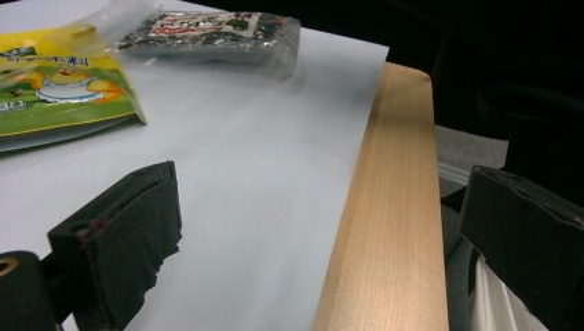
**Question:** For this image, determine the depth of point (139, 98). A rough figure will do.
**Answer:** Estimated at 0.27 m.

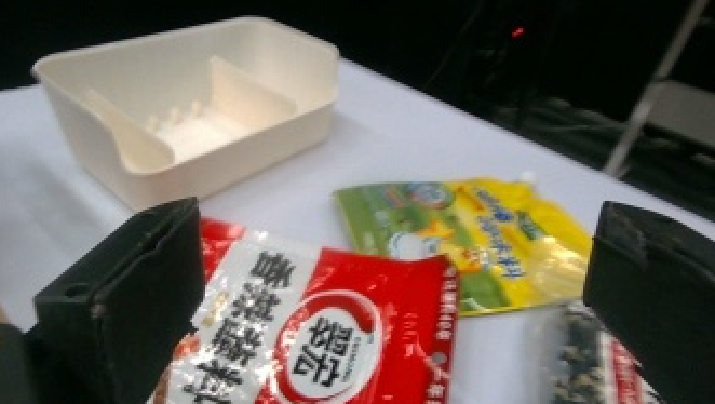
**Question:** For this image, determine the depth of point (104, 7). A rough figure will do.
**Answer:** Estimated at 1.00 m.

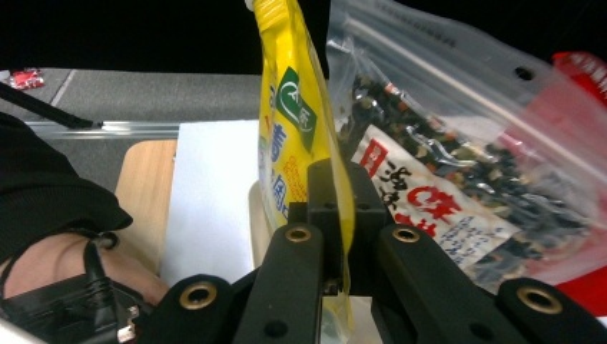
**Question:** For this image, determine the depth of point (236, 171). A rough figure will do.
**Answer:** Estimated at 0.39 m.

